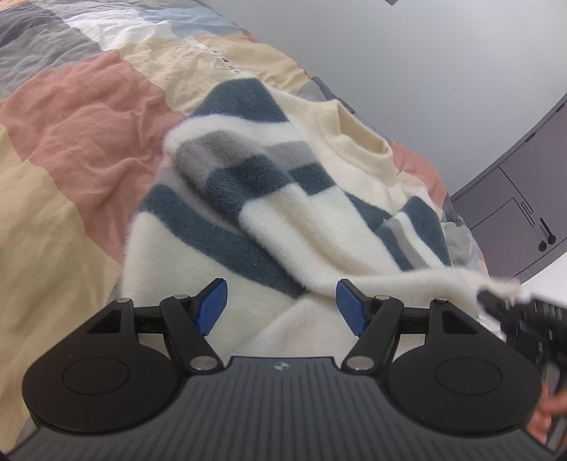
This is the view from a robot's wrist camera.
(1) Which of the surface at <292, 9> and the fluffy cream sweater seen at <269, 198> is at the front, depth-wise?
Solution: the fluffy cream sweater seen at <269, 198>
(2) Could you estimate how far the grey cabinet seen at <513, 198> is from the camera? No need to be exact.
Solution: 133 centimeters
(3) How much more depth does the surface at <435, 234> have than the surface at <202, 428>? No need to be exact.
Solution: 36 centimeters
